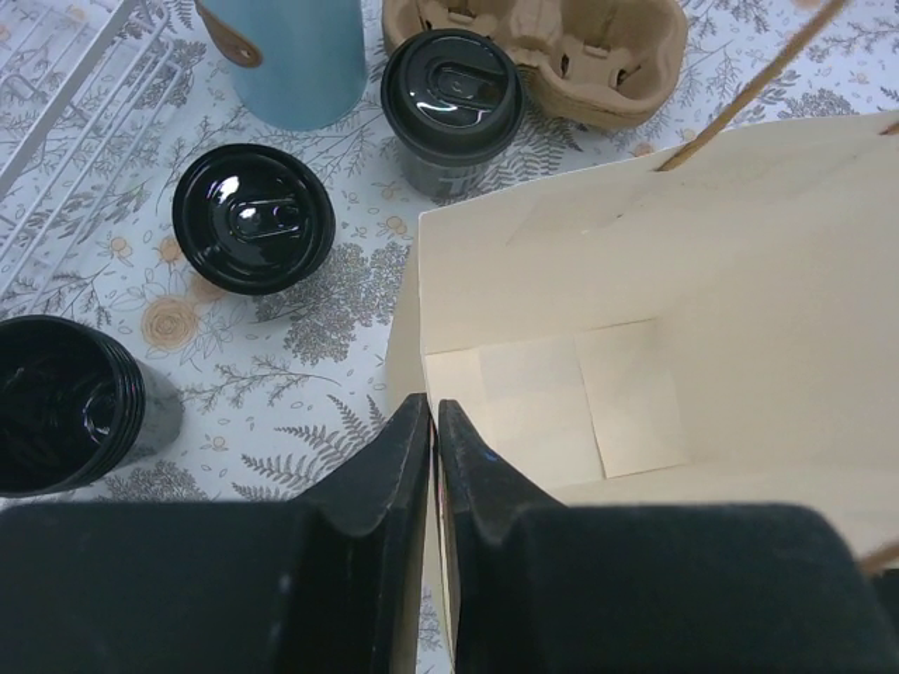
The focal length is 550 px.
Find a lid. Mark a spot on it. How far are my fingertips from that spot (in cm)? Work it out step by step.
Where the fingertips would meet: at (433, 409), depth ≈ 14.9 cm
Lid: at (250, 209), depth ≈ 33.8 cm
Ahead = object depth - fingertip depth = 33.8 - 14.9 = 18.9 cm
Right of the fingertips ≈ -11.4 cm
Down from the fingertips ≈ -9.9 cm
Distance = √(ahead² + right² + down²) = √(18.9² + (-11.4)² + (-9.9)²) = 24.2 cm
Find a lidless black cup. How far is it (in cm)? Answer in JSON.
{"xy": [86, 410], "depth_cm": 35.0}
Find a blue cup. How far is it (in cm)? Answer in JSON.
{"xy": [295, 52], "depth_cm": 34.8}
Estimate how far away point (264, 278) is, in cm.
34.1
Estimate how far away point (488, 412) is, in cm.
39.1
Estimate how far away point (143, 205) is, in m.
0.408
